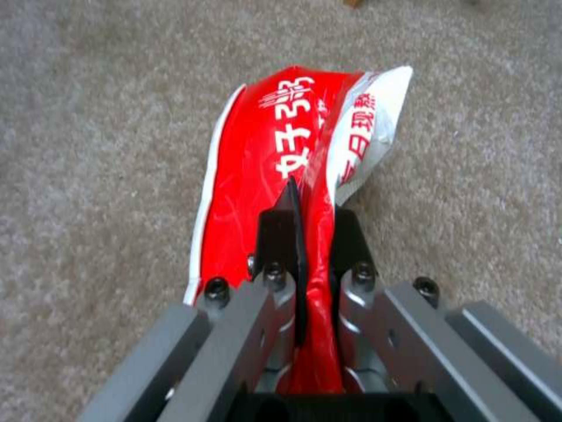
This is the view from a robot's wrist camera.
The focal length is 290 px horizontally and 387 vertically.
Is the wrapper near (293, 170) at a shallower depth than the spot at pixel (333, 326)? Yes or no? no
